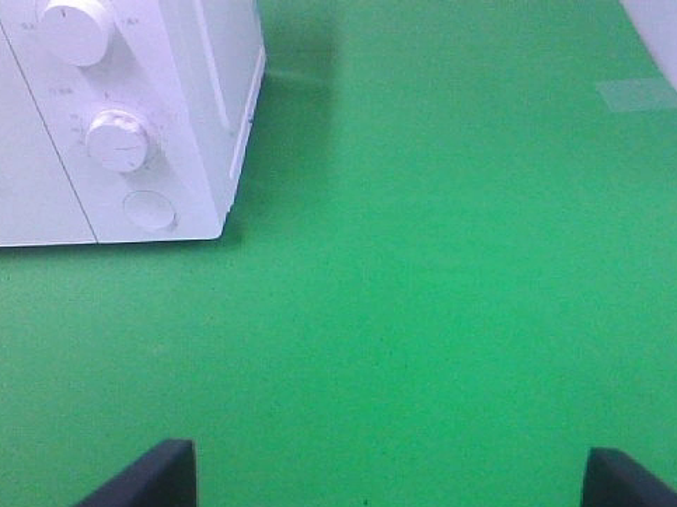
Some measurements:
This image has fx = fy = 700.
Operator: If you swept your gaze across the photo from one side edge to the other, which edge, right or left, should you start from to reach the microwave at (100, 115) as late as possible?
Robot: right
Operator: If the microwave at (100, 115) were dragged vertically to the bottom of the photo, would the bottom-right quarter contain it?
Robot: no
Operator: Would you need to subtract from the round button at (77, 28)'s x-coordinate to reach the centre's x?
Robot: no
